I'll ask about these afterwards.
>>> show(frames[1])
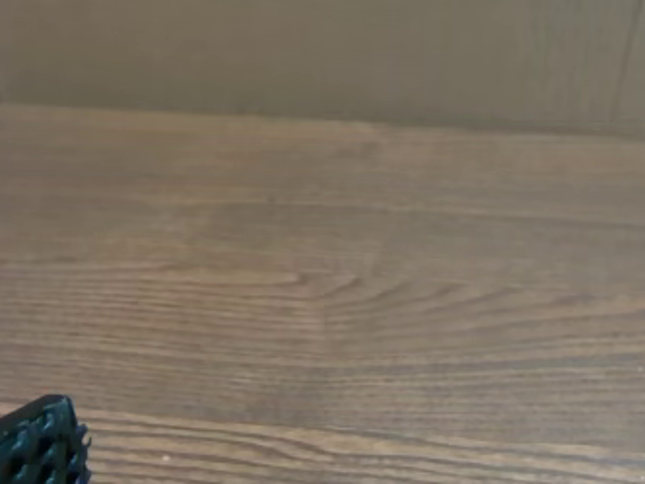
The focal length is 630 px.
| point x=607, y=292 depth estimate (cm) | 38.4 |
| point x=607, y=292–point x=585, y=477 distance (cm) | 14.3 |
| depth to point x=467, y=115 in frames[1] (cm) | 60.8 |
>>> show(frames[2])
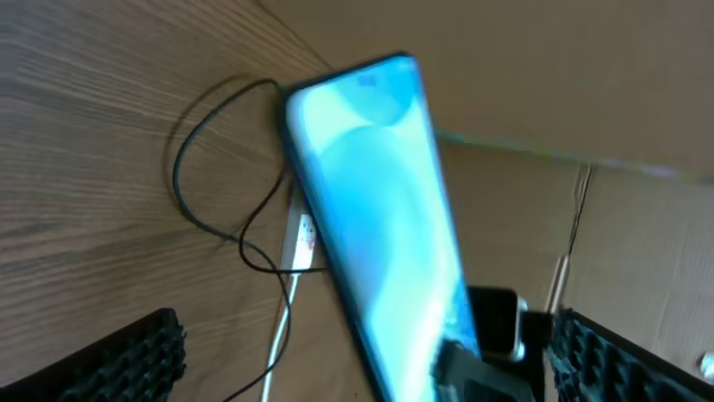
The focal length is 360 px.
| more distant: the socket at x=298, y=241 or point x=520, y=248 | point x=520, y=248 |
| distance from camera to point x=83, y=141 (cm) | 27.4 |
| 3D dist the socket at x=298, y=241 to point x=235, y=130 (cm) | 20.0 |
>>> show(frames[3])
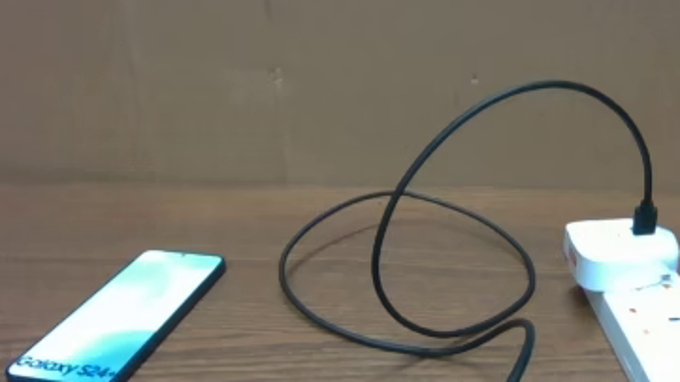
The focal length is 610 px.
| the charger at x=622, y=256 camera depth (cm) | 38.1 |
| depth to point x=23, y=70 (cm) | 66.7 |
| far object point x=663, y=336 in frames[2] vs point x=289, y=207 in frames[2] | point x=663, y=336 in frames[2] |
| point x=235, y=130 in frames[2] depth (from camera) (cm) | 41.7 |
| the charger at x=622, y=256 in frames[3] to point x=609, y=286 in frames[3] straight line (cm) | 2.3 |
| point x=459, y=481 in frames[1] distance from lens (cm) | 28.0 |
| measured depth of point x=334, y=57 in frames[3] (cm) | 59.8 |
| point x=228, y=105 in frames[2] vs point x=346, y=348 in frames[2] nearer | point x=228, y=105 in frames[2] |
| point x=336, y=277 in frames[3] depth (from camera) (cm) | 48.2 |
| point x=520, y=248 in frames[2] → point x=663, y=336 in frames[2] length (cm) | 32.1 |
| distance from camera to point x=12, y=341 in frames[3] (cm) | 43.5 |
